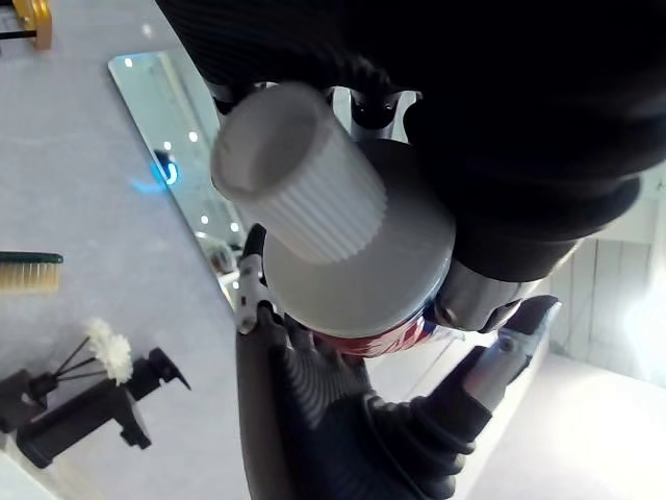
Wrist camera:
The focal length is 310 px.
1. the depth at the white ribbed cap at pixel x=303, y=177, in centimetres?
Its depth is about 6.3cm.
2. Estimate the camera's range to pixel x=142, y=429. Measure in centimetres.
Depth: 45.8cm.
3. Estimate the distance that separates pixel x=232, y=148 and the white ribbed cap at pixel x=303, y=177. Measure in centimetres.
It comes to 1.9cm.
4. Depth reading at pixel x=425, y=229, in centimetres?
I'd estimate 7.8cm.
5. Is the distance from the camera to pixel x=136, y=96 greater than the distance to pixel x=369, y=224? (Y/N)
Y
